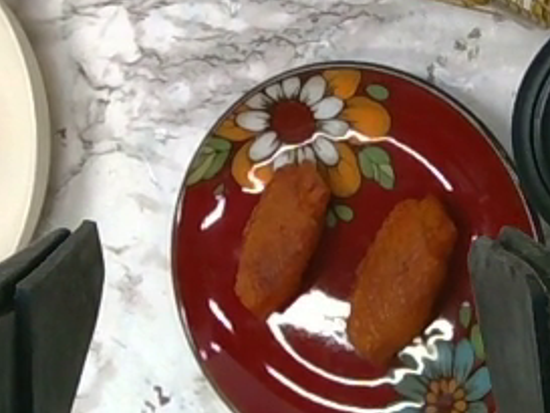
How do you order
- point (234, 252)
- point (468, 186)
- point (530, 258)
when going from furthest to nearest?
point (234, 252), point (468, 186), point (530, 258)

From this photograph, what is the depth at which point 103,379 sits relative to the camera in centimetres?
40.1

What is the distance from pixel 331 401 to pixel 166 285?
100mm

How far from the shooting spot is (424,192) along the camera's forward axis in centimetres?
29.8

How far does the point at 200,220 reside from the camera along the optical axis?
13.55 inches

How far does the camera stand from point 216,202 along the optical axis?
0.34m

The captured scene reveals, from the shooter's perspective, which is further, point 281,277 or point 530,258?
point 281,277

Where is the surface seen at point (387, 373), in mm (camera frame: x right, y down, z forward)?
(45, 65, 315)

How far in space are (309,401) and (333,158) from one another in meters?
0.10

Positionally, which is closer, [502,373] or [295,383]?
[502,373]

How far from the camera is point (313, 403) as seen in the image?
0.33 m

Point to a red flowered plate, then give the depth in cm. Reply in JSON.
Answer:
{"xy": [315, 365], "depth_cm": 32.7}

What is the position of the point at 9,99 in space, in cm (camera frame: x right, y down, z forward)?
(-13.8, -5.6, 41.6)

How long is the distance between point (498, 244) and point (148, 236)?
26.6cm

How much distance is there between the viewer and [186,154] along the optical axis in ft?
1.20

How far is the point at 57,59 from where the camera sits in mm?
401

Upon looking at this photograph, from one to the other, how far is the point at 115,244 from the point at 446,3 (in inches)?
7.74

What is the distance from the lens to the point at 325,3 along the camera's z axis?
0.32m
